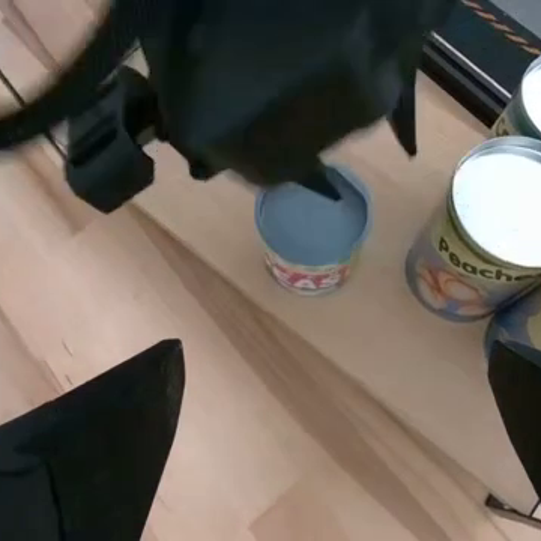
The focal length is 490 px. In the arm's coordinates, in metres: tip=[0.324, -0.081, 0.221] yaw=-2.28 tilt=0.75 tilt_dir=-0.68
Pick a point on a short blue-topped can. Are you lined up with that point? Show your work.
Short blue-topped can: at (310, 232)
Where the gripper would land, going straight down: (326, 435)
Error right in the image ≈ -0.009 m
Error up in the image ≈ 0.099 m
Image right, in the arm's axes = (cos(yaw), sin(yaw)) = (cos(-2.28), sin(-2.28)) = (-0.651, -0.759)
Image up, in the arm's axes = (-sin(yaw), cos(yaw)) = (0.759, -0.651)
Move = error right × image right + error up × image up = -0.009 × (-0.651, -0.759) + 0.099 × (0.759, -0.651) = (0.081, -0.058) m
Target = tip + move = (0.324, -0.081) + (0.081, -0.058) = (0.405, -0.139) m
Length of the move = √(0.081² + (-0.058)²) = 0.100 m
Lined up (within 0.02 m)? 0.100 ≥ 0.02, so no
